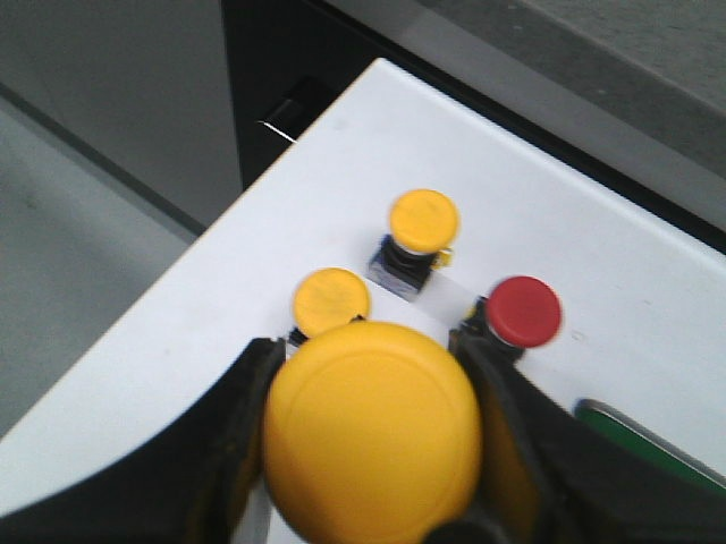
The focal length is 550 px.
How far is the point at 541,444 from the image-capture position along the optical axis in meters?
0.078

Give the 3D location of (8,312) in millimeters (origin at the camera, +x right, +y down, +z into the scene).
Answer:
(-675, 124, 1066)

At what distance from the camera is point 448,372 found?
101mm

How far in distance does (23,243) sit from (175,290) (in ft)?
3.230

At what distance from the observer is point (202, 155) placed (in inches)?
31.13

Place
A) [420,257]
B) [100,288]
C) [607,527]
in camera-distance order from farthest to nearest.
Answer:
[100,288], [420,257], [607,527]

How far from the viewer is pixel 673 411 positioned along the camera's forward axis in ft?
1.091

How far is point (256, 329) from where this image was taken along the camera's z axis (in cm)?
32.8

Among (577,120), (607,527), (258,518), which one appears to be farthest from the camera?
(577,120)

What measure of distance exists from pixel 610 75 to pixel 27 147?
4.148 feet

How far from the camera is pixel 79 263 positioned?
44.26 inches

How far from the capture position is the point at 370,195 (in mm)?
379

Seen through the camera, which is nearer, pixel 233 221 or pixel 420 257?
pixel 420 257

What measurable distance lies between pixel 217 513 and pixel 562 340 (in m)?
0.311

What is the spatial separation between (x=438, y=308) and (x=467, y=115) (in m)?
0.160

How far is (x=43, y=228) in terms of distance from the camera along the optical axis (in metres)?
1.150

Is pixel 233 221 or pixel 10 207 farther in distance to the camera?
pixel 10 207

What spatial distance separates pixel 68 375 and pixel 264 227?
0.138m

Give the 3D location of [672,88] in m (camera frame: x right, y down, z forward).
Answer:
(0.177, -0.091, 0.323)

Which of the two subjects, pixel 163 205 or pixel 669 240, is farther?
pixel 163 205

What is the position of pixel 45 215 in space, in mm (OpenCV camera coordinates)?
(-659, -64, 1162)

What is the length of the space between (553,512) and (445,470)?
2.5cm

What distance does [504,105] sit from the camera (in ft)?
1.370
